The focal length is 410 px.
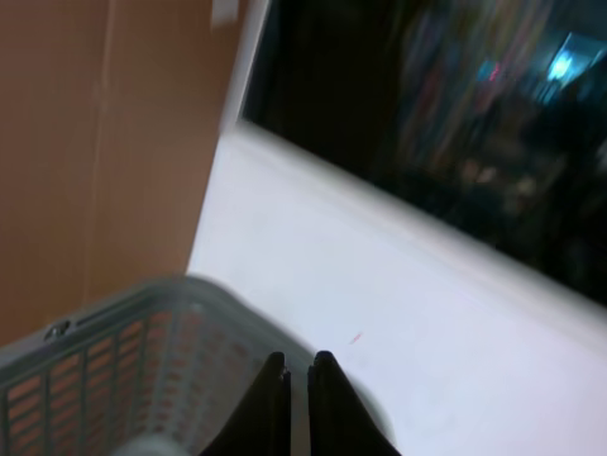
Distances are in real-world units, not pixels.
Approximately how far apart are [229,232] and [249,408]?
64.2cm

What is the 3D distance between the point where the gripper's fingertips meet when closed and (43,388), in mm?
372

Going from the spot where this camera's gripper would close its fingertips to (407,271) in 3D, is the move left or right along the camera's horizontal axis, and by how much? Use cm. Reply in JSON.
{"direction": "right", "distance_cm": 14.4}

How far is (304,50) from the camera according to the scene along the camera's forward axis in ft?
2.275

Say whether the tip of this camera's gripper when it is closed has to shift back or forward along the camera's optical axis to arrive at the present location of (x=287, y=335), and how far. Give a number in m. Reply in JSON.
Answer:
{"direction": "forward", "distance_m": 0.342}

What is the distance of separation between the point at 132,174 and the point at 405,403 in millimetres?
512

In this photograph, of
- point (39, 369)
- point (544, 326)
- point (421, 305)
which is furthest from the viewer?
point (421, 305)

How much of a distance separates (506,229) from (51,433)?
2.073 feet

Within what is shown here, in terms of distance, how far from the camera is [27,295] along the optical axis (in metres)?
0.484

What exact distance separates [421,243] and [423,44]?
0.298 metres

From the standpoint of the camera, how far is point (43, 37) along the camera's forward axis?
368 millimetres

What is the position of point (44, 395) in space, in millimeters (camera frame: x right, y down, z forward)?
(-237, 154, 369)

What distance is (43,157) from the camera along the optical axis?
1.380 ft

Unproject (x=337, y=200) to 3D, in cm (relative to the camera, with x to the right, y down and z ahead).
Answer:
(4.7, -3.9, 58.7)

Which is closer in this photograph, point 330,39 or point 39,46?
point 39,46

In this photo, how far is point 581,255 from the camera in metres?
0.583

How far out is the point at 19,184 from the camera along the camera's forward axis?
0.412 metres

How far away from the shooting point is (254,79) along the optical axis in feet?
2.104

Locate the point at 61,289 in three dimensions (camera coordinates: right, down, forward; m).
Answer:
(-0.314, 0.080, 0.524)

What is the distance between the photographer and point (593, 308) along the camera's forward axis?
47.9 cm

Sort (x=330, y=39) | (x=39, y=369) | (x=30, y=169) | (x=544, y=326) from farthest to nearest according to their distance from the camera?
(x=330, y=39) > (x=544, y=326) > (x=30, y=169) > (x=39, y=369)

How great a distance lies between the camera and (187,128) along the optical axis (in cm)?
58.6

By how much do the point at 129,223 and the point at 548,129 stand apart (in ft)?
1.946

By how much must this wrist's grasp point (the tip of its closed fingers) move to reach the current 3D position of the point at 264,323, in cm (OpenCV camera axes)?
(-3.9, 6.8, 34.5)

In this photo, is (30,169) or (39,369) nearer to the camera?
(39,369)

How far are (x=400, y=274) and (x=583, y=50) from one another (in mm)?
367

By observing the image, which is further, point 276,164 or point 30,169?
point 276,164
